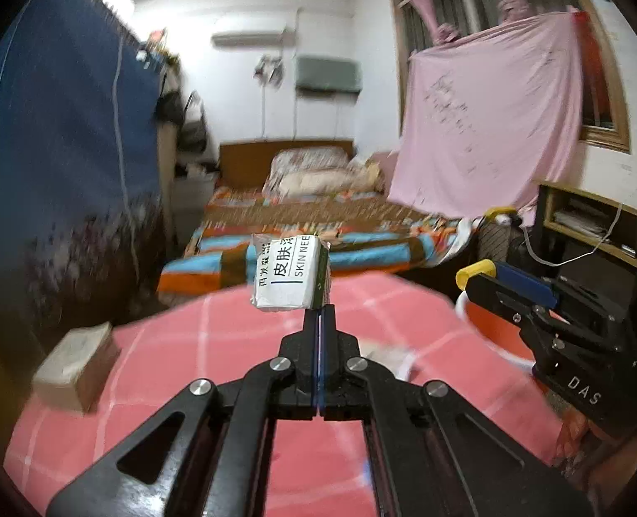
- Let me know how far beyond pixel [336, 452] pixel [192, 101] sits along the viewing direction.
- 1.78 m
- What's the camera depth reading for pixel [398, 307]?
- 0.30 m
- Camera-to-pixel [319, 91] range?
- 2.25 m
